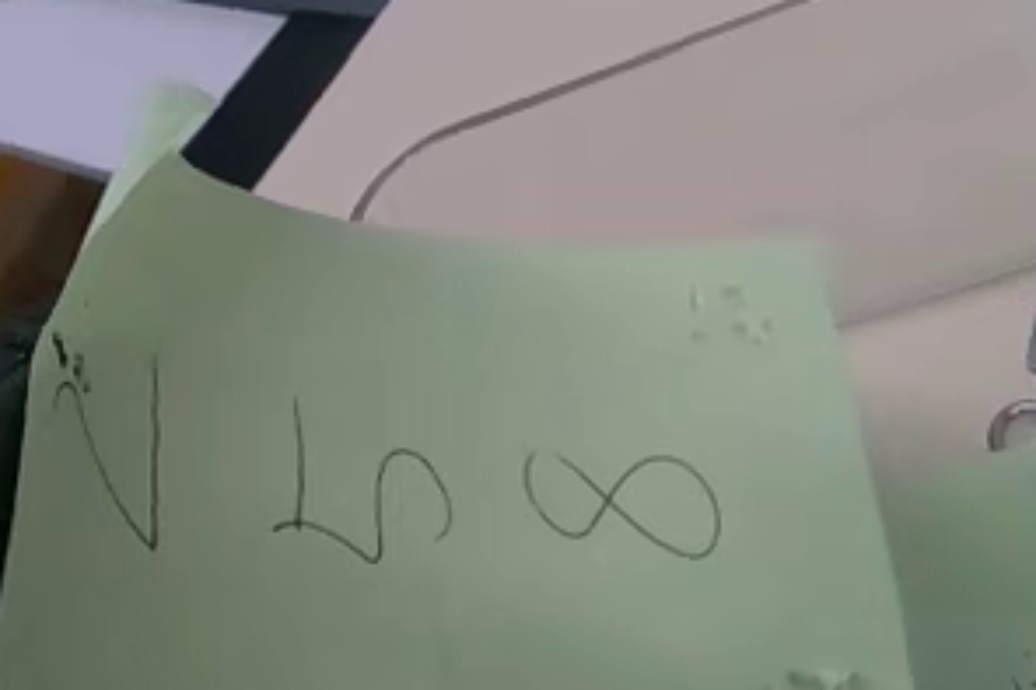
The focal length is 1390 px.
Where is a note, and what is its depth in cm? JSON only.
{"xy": [407, 506], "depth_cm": 9.2}
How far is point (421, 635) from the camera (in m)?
0.09
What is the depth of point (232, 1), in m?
0.58
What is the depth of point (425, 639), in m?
0.09
